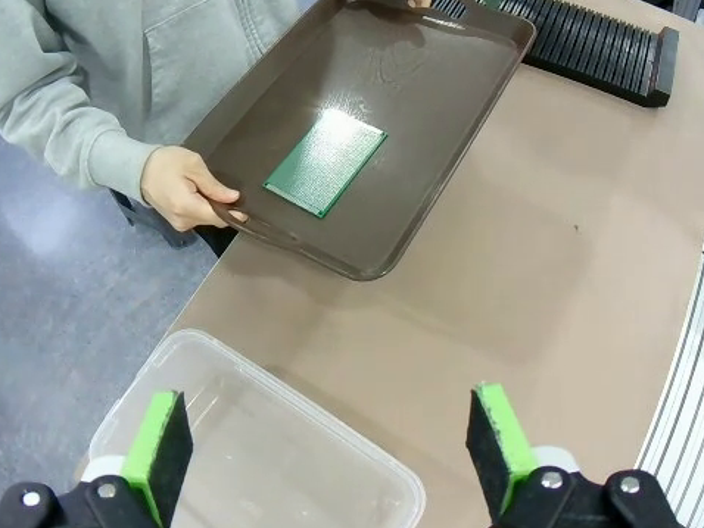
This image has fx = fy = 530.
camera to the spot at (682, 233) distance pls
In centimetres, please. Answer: Looks like 64.1 centimetres.
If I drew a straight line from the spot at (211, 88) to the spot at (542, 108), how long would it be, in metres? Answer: Close to 0.486 metres.
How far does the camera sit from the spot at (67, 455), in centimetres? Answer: Estimated at 142.1 centimetres.
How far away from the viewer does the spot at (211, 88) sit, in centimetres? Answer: 66.5 centimetres from the camera.
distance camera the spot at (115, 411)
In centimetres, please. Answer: Looks like 52.4 centimetres.
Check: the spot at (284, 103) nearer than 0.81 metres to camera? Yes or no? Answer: Yes.
